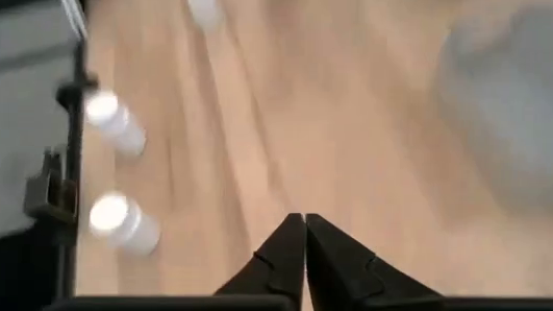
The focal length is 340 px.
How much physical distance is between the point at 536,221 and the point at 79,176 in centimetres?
48.1

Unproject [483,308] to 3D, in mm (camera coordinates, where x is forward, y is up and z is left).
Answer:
(35, -16, -22)

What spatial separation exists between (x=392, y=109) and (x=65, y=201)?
37.9 centimetres

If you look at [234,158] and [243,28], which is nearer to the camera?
[234,158]

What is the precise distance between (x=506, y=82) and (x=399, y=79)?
0.397ft

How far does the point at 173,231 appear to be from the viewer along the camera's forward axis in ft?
1.125

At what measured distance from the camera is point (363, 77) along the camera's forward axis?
0.424 metres

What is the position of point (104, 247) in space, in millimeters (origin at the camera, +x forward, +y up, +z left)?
(340, -95, 178)

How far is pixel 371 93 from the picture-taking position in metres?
0.411

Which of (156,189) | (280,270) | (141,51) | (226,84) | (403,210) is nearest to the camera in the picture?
(280,270)

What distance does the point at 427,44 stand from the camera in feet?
1.451

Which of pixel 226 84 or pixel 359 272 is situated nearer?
pixel 359 272

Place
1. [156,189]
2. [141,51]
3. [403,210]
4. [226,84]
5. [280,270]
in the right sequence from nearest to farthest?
[280,270]
[403,210]
[156,189]
[226,84]
[141,51]

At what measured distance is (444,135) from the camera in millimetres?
374

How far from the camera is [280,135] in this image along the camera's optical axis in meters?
0.391

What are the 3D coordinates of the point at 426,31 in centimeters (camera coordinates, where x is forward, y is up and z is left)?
(45.4, 16.2, -19.7)

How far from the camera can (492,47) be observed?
0.431m

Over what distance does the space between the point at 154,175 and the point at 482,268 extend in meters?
0.341

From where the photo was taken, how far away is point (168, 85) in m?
0.445

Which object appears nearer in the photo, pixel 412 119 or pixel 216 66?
pixel 412 119

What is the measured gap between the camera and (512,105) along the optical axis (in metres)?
0.386

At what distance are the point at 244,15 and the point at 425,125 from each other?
0.299 meters

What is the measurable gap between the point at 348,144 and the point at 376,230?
0.327ft
